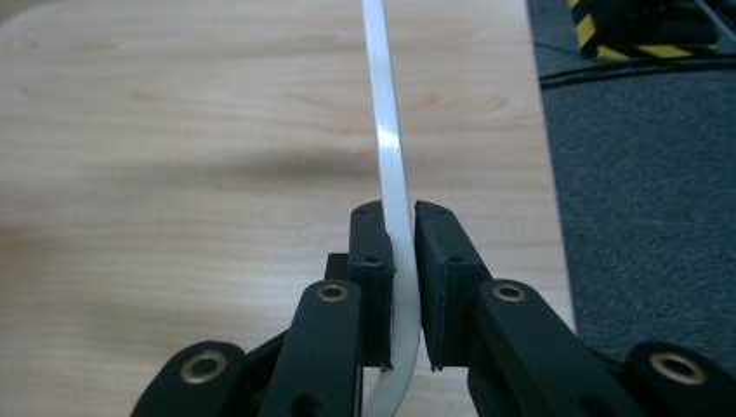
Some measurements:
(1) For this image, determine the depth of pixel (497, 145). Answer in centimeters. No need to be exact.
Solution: Estimated at 22 centimeters.
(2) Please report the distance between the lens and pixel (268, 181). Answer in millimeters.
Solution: Roughly 220 millimeters.
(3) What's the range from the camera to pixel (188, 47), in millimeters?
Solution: Looks like 284 millimeters.
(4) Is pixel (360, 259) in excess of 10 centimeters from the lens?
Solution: No
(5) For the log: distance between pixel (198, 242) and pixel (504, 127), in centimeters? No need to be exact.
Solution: 19 centimeters
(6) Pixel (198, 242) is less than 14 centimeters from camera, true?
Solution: No
